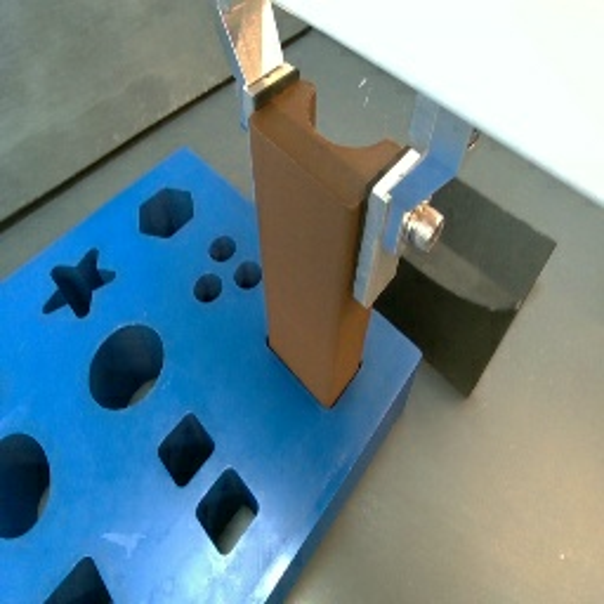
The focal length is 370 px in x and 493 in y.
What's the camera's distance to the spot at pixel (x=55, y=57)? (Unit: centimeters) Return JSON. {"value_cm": 35.7}
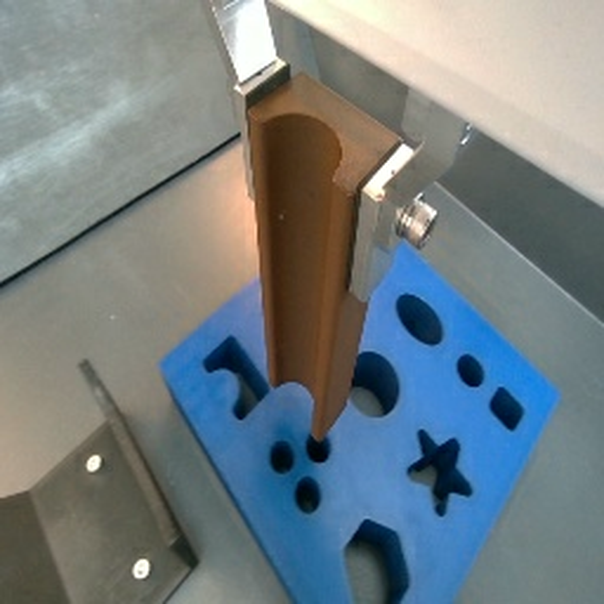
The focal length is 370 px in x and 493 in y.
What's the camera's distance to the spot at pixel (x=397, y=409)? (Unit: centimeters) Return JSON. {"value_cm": 27.8}
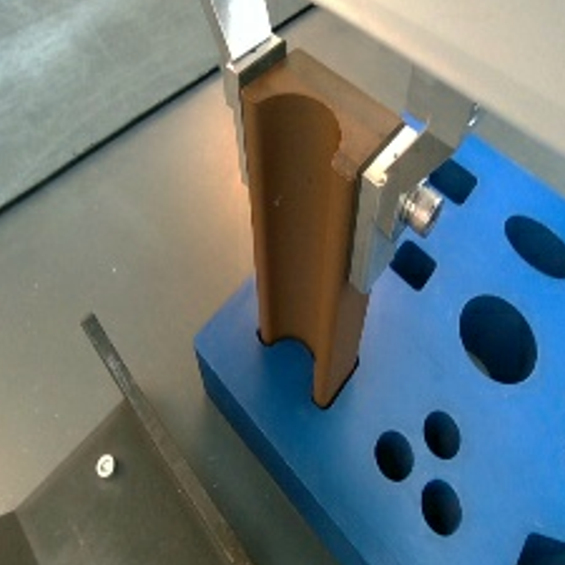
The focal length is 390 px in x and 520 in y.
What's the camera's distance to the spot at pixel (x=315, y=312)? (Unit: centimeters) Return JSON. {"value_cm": 18.2}
